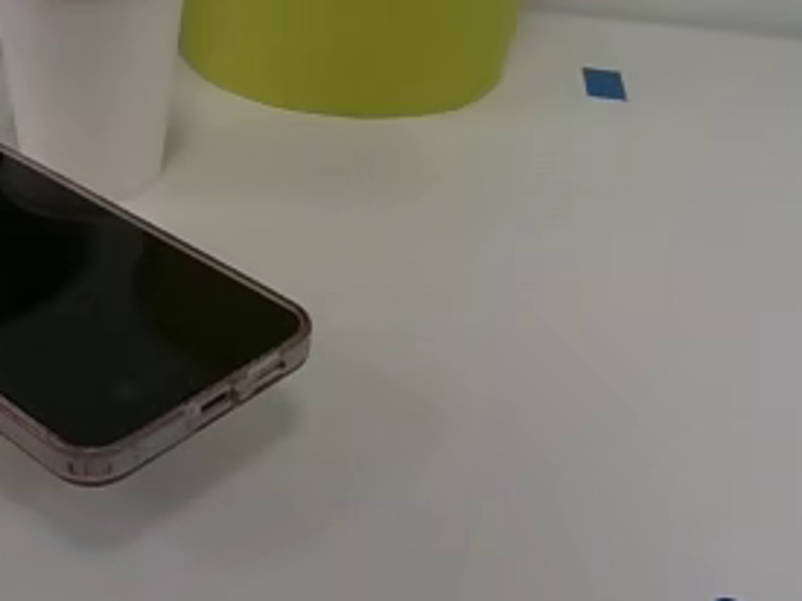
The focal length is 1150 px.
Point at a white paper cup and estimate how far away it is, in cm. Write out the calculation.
Location: (91, 42)
Opposite edges: (5, 46), (172, 71)
Span in pixels = √((172 - 5)² + (71 - 46)²) = 169 px
Actual span ≈ 5.8 cm
Depth = focal length · actual span / span in pixels = 1150 · 5.8 / 169 = 39.5 cm
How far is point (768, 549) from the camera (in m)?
0.29
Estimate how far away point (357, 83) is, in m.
0.49
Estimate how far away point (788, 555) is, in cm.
28.8
